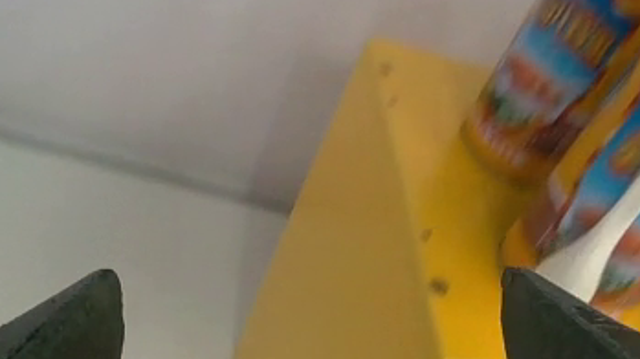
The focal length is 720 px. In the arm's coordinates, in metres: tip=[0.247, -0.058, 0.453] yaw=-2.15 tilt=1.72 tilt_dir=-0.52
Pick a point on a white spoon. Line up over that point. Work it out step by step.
White spoon: pixel (574, 268)
Going straight down, the gripper lands: below the image
Gap right in the image ≈ 0.123 m
Gap up in the image ≈ 0.089 m
Image right, in the arm's axes = (cos(yaw), sin(yaw)) = (cos(-2.15), sin(-2.15)) = (-0.547, -0.837)
Image up, in the arm's axes = (-sin(yaw), cos(yaw)) = (0.837, -0.547)
Move = gap right * image right + gap up * image up = 0.123 * (-0.547, -0.837) + 0.089 * (0.837, -0.547) = (0.007, -0.152) m
Target = tip + move = (0.247, -0.058) + (0.007, -0.152) = (0.254, -0.210) m
Length of the move = sqrt(0.007^2 + (-0.152)^2) = 0.152 m
Already lined up (within 0.02 m)? 0.152 >= 0.02, so no
